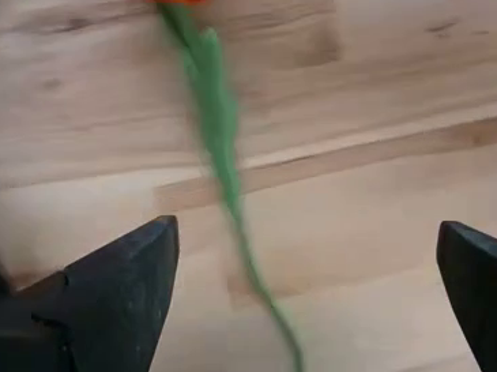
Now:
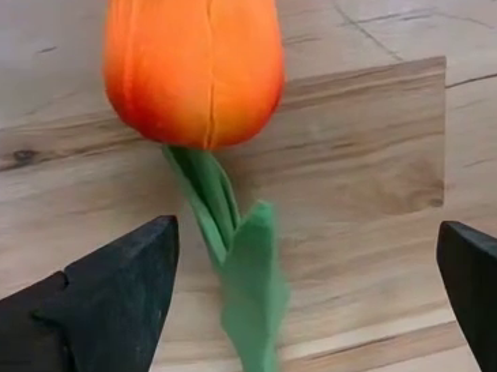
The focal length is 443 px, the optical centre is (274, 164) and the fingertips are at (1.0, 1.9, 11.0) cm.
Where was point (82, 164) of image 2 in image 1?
[112, 27]
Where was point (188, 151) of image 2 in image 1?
[171, 12]
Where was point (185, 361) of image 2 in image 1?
[179, 165]
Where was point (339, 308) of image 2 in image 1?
[275, 132]
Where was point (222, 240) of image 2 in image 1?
[194, 72]
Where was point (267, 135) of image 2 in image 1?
[220, 9]
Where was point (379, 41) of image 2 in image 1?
out of view
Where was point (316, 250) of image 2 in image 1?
[258, 89]
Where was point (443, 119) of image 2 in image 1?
[331, 1]
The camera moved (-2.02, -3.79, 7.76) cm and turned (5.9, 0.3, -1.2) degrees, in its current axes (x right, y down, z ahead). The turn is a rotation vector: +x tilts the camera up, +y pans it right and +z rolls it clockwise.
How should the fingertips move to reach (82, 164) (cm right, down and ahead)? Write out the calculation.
Match in image 1: (112, 27)
Lens distortion: small
With the camera's turn undone = (112, 27) rotated by (-5.9, -0.3, 1.2) degrees = (116, 72)
Parallax in y = 72 - 164 = -92 px
Pixels from centre = 72 - 164 = -92 px
Depth = (focal length × move down - pixels from centre × move ahead) / parallax = (443 × (-3.79) - (-92) × 7.76) / (-92) = (-1678.97 - (-713.92)) / (-92) = -965.05 / (-92) = 10.5 cm
Right of the camera = (x - centre x) × depth / focal length = (82 - 274) × 10.5 / 443 = -4.6 cm
Down from the camera = (y - centre y) × depth / focal length = (164 - 164) × 10.5 / 443 = 0.0 cm
From the fingertips = (right, down, depth) - fingertips = (-4.6, 0.0, 10.5) - (1.0, 1.9, 11.0) = (-5.6, -1.9, -0.5) cm
If I closed now, would that point be between the fingertips? no
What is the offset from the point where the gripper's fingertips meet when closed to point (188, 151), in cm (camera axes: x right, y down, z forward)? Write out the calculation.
Match in image 1: (171, 12)
Lens distortion: small
With the camera's turn undone = (171, 12) rotated by (-5.9, -0.3, 1.2) degrees = (174, 59)
Parallax in y = 59 - 151 = -92 px
Pixels from centre = 59 - 164 = -105 px
Depth = (focal length × move down - pixels from centre × move ahead) / parallax = (443 × (-3.79) - (-105) × 7.76) / (-92) = (-1678.97 - (-814.8)) / (-92) = -864.17 / (-92) = 9.4 cm
Right of the camera = (x - centre x) × depth / focal length = (188 - 274) × 9.4 / 443 = -1.8 cm
Down from the camera = (y - centre y) × depth / focal length = (151 - 164) × 9.4 / 443 = -0.3 cm
From the fingertips = (right, down, depth) - fingertips = (-1.8, -0.3, 9.4) - (1.0, 1.9, 11.0) = (-2.8, -2.2, -1.6) cm
If I closed now, would that point be between the fingertips? no
